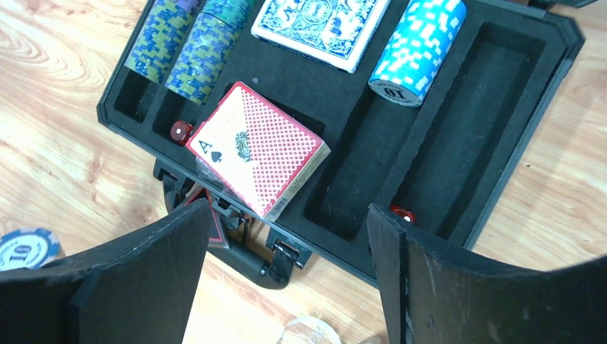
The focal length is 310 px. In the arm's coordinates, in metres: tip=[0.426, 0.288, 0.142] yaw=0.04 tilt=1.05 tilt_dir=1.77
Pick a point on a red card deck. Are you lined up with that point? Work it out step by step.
Red card deck: at (260, 150)
Spot straight below the gripper: (326, 210)
Gap right in the picture ≈ -0.037 m
Gap up in the picture ≈ 0.041 m
Picture right, in the arm's axes = (cos(yaw), sin(yaw)) = (cos(0.04), sin(0.04)) = (0.999, 0.040)
Picture up, in the arm's axes = (-sin(yaw), cos(yaw)) = (-0.040, 0.999)
Move = gap right * picture right + gap up * picture up = -0.037 * (0.999, 0.040) + 0.041 * (-0.040, 0.999) = (-0.039, 0.039) m
Goal = tip + move = (0.426, 0.288) + (-0.039, 0.039) = (0.387, 0.327) m
Distance to move = sqrt((-0.039)^2 + 0.039^2) = 0.055 m
Lined up (within 0.02 m)? 0.055 >= 0.02, so no
